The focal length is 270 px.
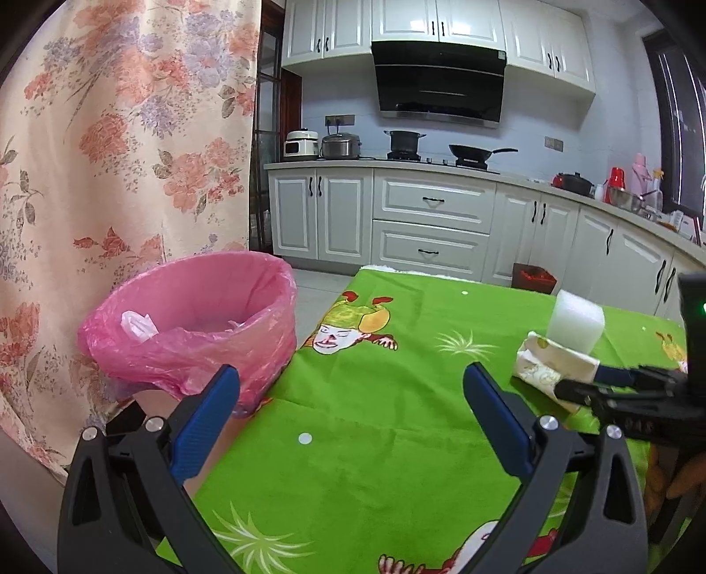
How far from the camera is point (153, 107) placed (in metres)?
0.275

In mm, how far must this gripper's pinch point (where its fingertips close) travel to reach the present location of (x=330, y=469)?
99

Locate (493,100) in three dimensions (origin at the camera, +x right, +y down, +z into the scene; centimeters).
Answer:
(98.0, -131.5, 134.9)

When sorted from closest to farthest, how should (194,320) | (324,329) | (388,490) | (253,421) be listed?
1. (388,490)
2. (253,421)
3. (324,329)
4. (194,320)

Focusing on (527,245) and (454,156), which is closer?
(527,245)

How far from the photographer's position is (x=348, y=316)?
13.57 inches

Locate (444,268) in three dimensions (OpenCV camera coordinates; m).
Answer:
(0.586, -0.145, 1.650)

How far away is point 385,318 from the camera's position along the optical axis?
34.0 centimetres

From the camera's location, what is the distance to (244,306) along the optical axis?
373 mm

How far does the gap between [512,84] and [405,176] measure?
1278 mm

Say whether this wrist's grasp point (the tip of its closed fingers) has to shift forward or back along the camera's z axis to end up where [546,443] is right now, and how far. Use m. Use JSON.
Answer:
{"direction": "back", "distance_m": 0.076}

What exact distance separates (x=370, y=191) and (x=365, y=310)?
1389 mm

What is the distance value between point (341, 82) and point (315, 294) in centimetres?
174.2

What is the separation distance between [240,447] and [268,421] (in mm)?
34

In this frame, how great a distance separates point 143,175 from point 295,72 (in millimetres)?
2152

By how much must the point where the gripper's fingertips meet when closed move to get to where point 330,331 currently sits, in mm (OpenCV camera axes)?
(-24, 12, 180)

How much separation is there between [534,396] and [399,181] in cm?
150.6

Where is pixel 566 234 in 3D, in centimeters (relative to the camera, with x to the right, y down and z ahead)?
(132.7, -34.9, 126.7)

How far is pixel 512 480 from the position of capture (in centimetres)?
13.8

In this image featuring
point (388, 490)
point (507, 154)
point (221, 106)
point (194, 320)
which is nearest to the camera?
point (388, 490)

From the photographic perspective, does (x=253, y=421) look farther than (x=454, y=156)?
No

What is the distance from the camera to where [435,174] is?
142.5 cm

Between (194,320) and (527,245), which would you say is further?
(527,245)

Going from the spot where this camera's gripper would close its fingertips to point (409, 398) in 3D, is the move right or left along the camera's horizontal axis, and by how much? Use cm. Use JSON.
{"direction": "right", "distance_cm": 5.1}

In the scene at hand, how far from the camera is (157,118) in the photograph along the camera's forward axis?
29.4 centimetres

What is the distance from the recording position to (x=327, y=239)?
1823 millimetres

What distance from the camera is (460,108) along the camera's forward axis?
1.503 m
